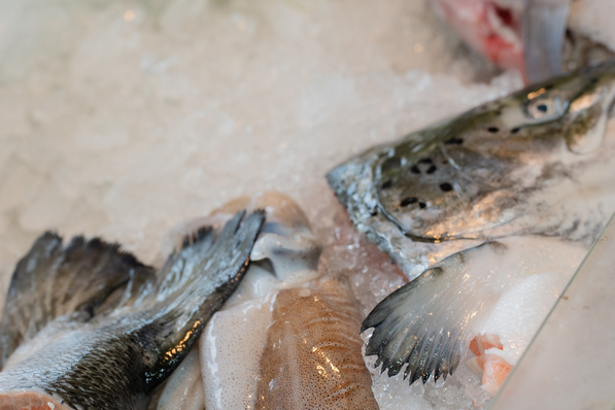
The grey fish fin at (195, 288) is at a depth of 65 cm.
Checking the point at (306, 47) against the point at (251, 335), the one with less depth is the point at (251, 335).
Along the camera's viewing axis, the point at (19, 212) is 80 cm out.
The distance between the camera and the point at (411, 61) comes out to 89 cm.
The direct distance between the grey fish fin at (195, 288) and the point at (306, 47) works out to 30 cm.
